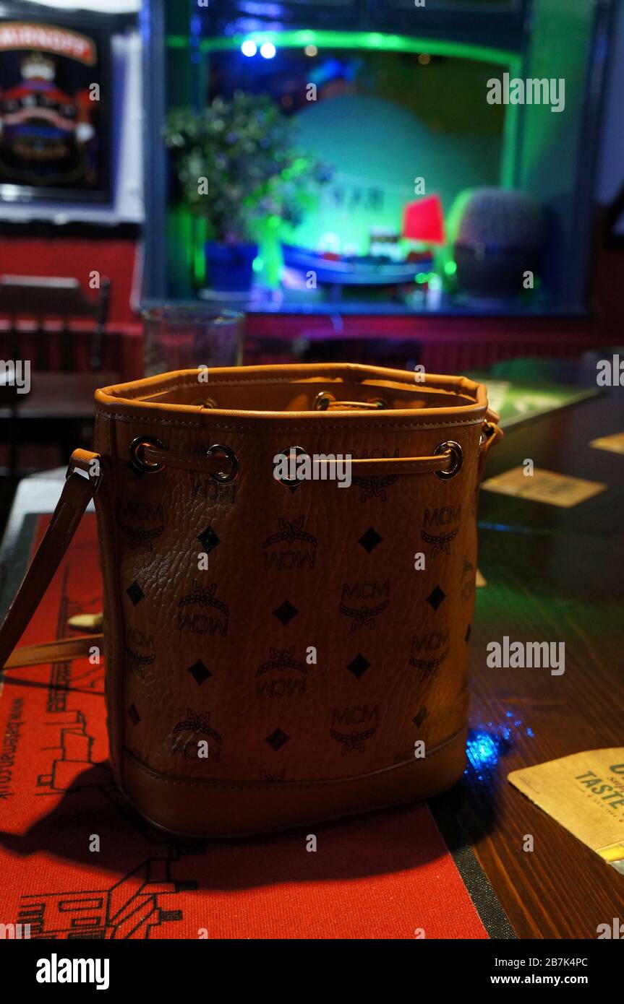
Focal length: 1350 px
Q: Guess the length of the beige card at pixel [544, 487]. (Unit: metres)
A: I'd say 0.11 metres.
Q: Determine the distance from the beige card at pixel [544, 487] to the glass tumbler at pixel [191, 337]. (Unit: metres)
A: Roughly 0.36 metres.
